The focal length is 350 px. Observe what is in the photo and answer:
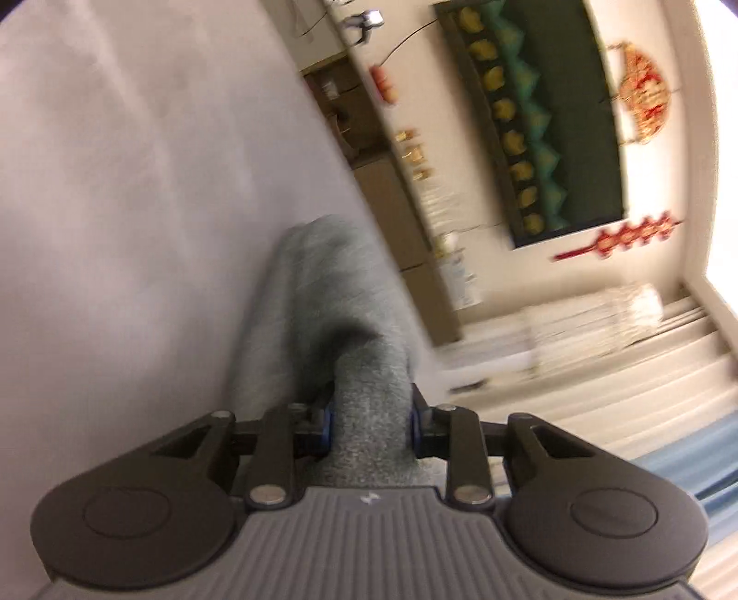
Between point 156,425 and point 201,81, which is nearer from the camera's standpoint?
point 156,425

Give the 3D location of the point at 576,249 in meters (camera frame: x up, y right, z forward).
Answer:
(0.434, 1.344, 1.927)

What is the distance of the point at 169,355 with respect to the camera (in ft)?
0.558

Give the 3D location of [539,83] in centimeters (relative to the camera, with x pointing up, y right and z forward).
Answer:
(117.5, 85.6, 128.6)

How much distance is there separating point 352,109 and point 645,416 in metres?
2.666

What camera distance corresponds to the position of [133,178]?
0.546 ft

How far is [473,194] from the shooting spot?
1.788m

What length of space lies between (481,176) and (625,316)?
1375 millimetres

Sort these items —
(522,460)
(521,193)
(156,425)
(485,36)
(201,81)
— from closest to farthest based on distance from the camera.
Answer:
1. (522,460)
2. (156,425)
3. (201,81)
4. (485,36)
5. (521,193)

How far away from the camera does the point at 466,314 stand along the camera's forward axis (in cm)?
229.8

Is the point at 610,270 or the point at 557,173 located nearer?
the point at 557,173

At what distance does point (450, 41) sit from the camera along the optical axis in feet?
3.976

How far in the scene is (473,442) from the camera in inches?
3.24

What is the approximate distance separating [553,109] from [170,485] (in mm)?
1981

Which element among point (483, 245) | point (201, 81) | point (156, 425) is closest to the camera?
point (156, 425)

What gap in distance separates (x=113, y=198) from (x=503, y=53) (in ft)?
5.899

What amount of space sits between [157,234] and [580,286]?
2.517m

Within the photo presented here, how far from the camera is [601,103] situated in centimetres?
126.8

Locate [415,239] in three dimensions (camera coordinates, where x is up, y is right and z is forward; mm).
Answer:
(377, 220, 1659)

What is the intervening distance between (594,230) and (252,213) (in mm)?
2198

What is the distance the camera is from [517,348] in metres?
2.006

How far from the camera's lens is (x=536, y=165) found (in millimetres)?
1587

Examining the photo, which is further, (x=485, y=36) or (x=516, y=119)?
(x=516, y=119)
